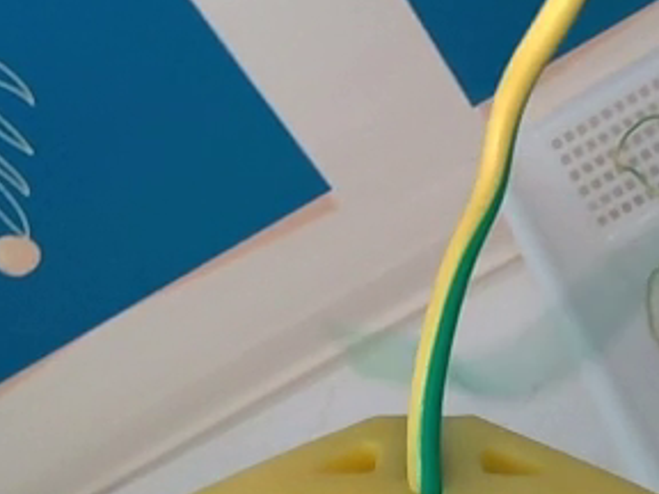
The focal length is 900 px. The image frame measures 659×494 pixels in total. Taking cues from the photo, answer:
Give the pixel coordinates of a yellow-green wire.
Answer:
[502, 129]

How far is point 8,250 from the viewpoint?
2.295 feet

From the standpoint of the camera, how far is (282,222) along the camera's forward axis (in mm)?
702

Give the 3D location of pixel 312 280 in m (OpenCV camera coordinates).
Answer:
(-0.012, 0.025, 0.733)

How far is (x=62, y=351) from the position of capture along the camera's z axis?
756 millimetres

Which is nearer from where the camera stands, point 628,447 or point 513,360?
point 628,447

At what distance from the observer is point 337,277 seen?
0.735m

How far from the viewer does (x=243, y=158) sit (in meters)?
0.670

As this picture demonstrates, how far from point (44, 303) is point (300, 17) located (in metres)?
0.305

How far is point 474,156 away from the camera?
68.1 cm

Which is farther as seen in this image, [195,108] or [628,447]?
[195,108]

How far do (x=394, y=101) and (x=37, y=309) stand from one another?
0.323 m

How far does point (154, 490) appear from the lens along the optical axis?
0.780m

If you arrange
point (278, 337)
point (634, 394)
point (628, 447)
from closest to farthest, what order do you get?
1. point (628, 447)
2. point (634, 394)
3. point (278, 337)

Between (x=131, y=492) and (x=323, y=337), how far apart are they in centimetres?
20.6

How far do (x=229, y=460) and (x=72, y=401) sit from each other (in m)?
0.143

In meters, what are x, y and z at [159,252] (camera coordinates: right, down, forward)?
(-0.129, 0.002, 0.709)

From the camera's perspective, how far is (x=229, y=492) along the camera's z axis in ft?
0.256
